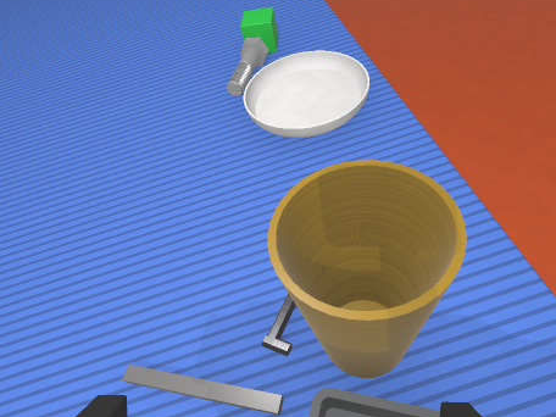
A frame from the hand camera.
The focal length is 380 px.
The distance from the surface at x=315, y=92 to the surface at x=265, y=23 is 4.0 inches.
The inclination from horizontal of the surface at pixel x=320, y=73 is 2°.
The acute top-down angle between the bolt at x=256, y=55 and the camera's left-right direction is 74°.
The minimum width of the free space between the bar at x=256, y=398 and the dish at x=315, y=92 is 7.8 inches.
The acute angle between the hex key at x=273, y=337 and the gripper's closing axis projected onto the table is 66°.
